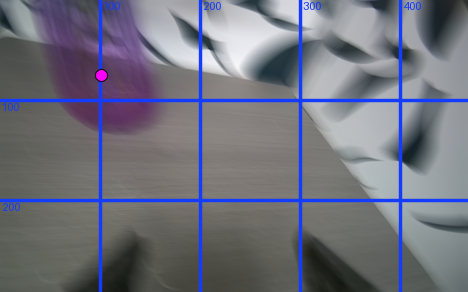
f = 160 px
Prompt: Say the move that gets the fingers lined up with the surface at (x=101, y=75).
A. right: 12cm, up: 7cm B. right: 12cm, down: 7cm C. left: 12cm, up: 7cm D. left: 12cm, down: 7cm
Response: C.

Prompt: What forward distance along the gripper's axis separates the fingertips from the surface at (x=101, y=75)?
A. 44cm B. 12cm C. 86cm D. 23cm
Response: B.

